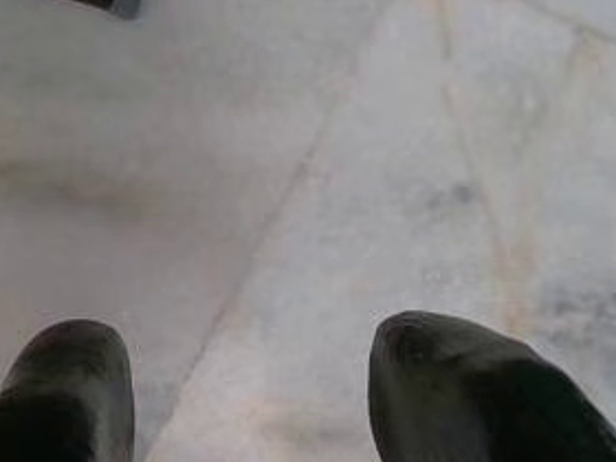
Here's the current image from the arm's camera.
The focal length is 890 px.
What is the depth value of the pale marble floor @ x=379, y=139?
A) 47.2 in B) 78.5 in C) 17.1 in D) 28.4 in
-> D
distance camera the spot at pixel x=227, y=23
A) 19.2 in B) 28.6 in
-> B
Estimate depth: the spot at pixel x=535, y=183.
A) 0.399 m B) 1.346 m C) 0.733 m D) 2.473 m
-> C
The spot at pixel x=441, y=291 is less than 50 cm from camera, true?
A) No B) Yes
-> A
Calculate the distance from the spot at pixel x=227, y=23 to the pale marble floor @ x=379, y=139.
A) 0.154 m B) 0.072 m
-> A
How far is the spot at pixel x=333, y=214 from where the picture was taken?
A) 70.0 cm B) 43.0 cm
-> A
